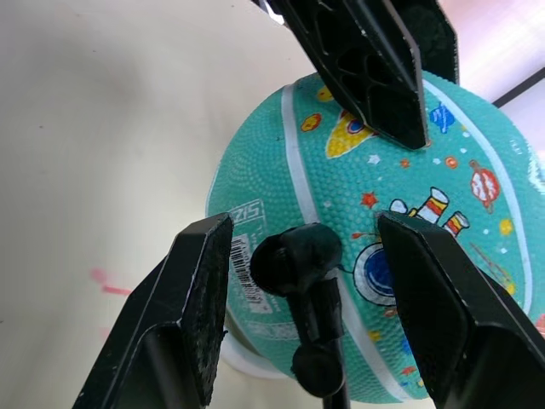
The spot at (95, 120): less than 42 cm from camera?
yes
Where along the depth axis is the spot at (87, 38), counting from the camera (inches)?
Estimated at 10.8 in.
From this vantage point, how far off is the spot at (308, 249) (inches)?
3.8 in from the camera.
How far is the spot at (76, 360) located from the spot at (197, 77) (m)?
That's roughly 0.283 m.
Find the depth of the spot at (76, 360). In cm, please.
The camera is 14.9 cm from the spot at (76, 360).
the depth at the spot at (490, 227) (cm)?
10.7 cm from the camera.
